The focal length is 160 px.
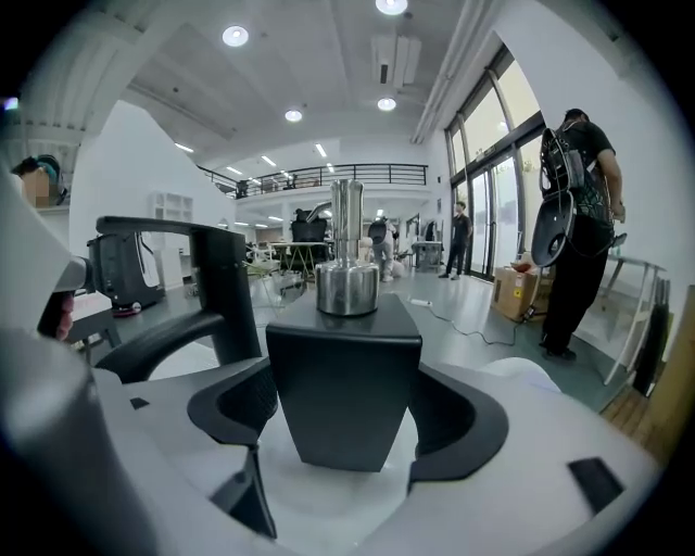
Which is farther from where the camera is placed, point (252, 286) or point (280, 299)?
point (252, 286)

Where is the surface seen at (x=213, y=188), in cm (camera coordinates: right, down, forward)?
(-347.7, -246.0, 336.0)

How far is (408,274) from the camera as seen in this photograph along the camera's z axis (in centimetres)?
355.1

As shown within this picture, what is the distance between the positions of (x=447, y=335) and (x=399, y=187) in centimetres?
521.2

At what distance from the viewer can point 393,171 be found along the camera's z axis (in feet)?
16.19

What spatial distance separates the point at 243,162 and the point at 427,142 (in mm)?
7025

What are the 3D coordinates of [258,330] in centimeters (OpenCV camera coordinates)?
(-67.5, 39.9, 119.6)

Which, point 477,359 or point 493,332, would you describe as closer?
point 477,359

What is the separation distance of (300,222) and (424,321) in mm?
1952

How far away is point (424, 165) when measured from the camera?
464.9cm

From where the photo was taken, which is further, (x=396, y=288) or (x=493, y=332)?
(x=396, y=288)

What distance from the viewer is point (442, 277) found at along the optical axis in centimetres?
315.7

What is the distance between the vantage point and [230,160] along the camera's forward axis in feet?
16.55

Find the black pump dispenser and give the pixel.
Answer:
(343, 380)

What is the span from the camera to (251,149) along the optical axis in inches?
190.75

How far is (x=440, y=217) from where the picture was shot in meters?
4.12

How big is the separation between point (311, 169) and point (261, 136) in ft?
7.66

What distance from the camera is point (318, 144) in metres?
5.00
